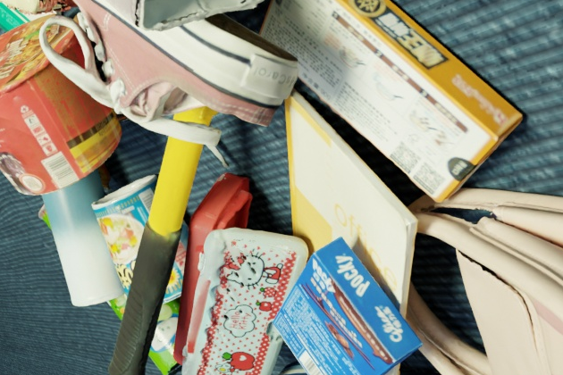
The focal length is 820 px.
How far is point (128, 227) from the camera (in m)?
0.75
